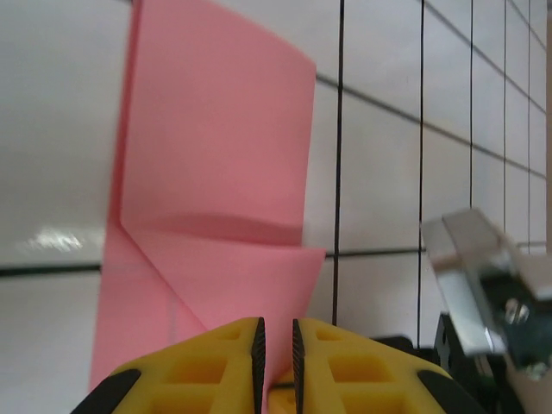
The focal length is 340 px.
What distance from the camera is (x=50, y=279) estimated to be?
0.11m

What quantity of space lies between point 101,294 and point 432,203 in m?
0.25

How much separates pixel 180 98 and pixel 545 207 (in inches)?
23.19

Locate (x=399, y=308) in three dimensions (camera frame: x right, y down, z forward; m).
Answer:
(0.090, 0.071, 0.245)

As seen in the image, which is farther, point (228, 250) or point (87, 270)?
point (228, 250)

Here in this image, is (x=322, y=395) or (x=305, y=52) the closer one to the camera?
(x=322, y=395)

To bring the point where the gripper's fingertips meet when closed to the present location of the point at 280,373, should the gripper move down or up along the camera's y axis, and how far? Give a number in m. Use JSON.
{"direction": "down", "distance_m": 0.047}

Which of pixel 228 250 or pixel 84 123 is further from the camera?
pixel 228 250

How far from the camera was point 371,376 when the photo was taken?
0.07 metres

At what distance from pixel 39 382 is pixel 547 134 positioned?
0.68 meters

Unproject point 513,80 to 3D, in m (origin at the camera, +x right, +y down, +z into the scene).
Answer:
(0.299, -0.161, 0.422)

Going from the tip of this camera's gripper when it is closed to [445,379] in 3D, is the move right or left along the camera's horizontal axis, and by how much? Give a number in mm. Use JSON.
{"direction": "right", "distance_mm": 30}

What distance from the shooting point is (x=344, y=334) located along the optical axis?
0.08m

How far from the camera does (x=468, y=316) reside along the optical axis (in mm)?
106

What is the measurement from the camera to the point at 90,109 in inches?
4.63

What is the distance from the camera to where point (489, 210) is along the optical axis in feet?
1.19

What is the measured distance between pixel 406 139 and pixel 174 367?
0.774 feet

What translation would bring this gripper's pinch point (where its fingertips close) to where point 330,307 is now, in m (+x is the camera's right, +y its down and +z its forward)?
(0.031, 0.023, 0.103)

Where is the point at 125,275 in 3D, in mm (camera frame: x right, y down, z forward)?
(-55, 24, 125)

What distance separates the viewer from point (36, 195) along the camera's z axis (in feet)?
0.35

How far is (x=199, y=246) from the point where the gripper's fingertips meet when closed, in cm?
6.3

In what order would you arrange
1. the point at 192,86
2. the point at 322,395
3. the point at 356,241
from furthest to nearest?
the point at 356,241 > the point at 192,86 > the point at 322,395

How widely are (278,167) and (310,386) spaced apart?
124mm

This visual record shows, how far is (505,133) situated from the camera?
401 millimetres

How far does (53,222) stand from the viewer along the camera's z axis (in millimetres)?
110

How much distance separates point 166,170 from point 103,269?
43 millimetres

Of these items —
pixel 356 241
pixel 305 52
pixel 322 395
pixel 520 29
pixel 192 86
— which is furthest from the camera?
pixel 520 29
